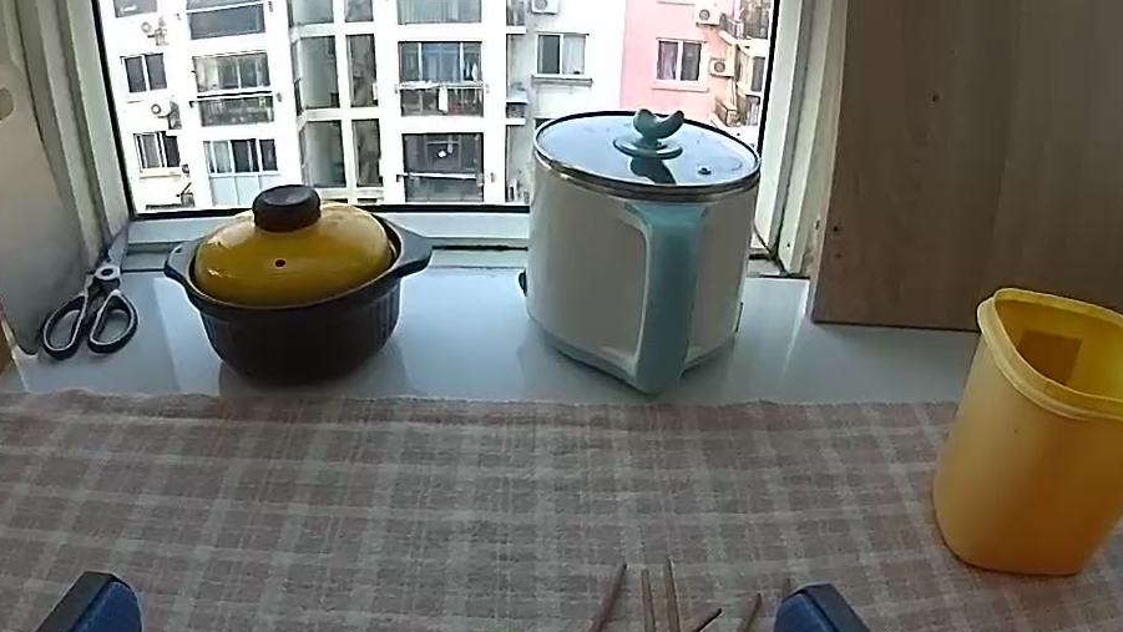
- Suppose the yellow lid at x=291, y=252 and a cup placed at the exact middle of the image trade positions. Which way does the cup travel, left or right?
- Left
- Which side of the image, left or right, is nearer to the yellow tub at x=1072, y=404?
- Right
